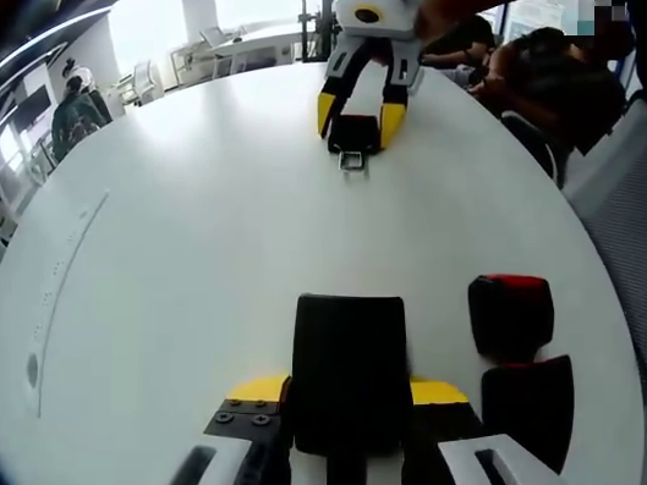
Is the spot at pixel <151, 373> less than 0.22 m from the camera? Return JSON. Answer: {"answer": true}
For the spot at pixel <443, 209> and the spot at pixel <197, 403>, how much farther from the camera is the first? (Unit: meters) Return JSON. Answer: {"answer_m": 0.078}
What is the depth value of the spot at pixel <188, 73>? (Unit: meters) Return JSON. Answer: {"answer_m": 3.364}
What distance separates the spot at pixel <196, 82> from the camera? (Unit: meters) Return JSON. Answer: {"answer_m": 3.482}
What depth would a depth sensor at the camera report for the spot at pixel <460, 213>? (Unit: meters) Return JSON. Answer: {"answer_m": 0.190}
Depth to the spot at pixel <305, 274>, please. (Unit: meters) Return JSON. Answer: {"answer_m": 0.164}
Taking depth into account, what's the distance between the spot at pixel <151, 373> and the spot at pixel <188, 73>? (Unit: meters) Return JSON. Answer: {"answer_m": 4.987}
